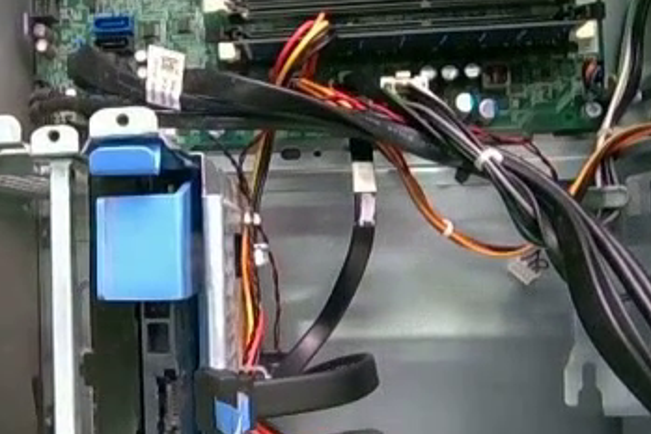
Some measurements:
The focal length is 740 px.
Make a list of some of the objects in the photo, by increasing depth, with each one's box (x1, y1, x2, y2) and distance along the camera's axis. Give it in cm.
silver metal bracket: [90, 106, 160, 140]; 18.3 cm
black memory slot: [229, 15, 584, 63]; 28.8 cm

